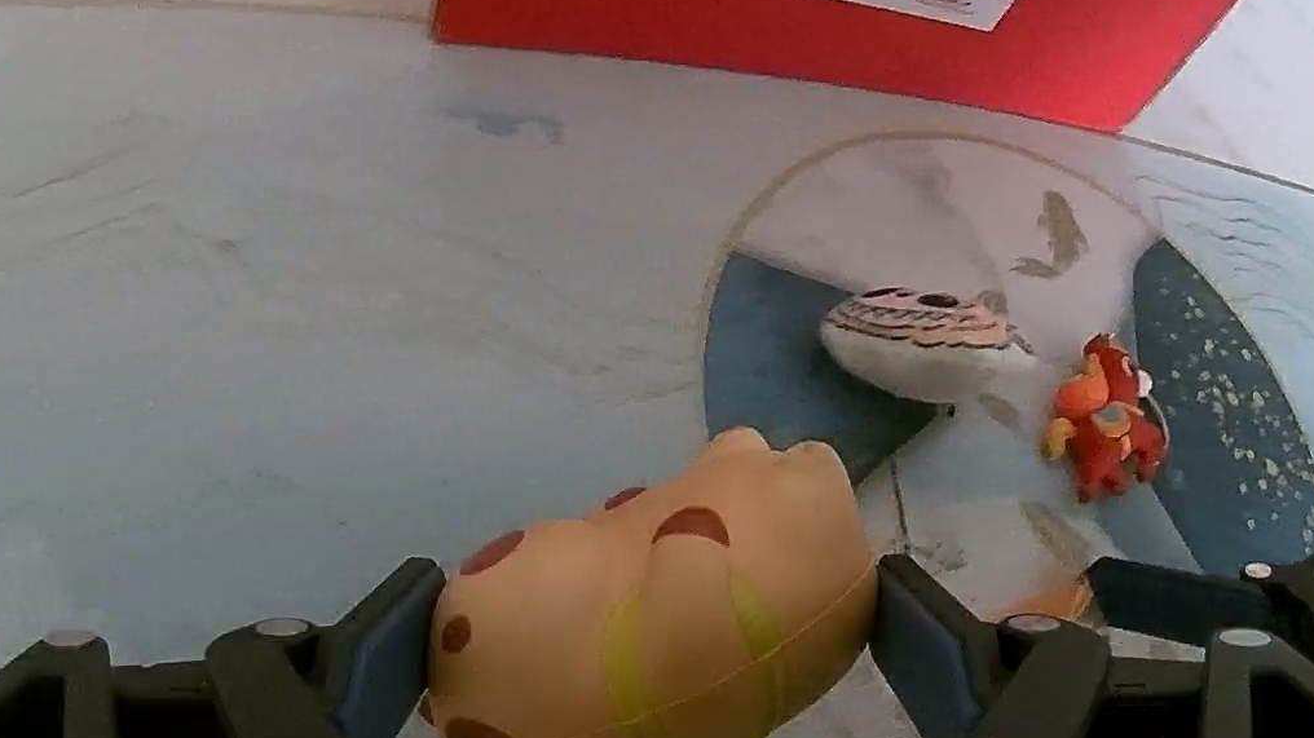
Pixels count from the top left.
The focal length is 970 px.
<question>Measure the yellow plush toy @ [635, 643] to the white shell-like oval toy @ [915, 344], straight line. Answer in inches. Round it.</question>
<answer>5 inches</answer>
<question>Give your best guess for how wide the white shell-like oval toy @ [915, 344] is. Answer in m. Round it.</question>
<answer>0.03 metres</answer>
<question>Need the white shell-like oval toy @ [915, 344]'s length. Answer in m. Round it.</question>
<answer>0.05 metres</answer>
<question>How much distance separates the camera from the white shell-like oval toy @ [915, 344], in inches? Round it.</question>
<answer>9 inches</answer>
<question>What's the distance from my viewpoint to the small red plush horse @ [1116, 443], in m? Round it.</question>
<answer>0.25 metres</answer>
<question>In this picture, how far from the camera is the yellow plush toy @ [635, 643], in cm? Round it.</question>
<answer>13 centimetres</answer>
